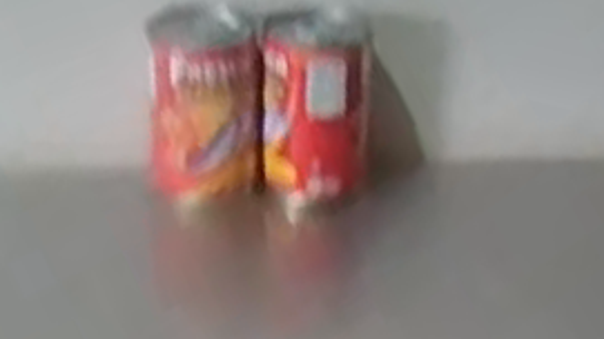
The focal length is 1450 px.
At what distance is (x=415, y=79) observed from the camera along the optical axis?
2.452ft

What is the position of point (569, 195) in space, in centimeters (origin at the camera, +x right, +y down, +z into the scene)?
(13.5, 1.3, 72.9)

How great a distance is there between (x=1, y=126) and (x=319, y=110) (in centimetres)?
17.2

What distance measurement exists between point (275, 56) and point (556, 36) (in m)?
0.152

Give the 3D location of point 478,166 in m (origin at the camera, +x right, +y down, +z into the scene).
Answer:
(0.093, -0.002, 0.762)

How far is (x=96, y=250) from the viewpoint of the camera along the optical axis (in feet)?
2.468

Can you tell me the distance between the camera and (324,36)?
693mm

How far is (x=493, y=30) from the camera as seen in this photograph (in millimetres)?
740

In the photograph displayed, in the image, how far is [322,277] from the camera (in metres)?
0.711

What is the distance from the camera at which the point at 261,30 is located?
0.694 meters

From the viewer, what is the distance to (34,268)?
2.474 feet

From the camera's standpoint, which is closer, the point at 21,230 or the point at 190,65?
the point at 190,65

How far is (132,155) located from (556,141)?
220 millimetres

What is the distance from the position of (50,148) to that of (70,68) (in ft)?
0.142

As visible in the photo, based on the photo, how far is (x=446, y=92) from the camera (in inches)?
29.54

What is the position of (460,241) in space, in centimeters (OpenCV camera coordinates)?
(7.9, 3.6, 72.4)

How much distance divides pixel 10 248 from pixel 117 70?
11.0 cm

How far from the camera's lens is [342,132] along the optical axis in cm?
69.2

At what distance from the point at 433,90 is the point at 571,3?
82mm
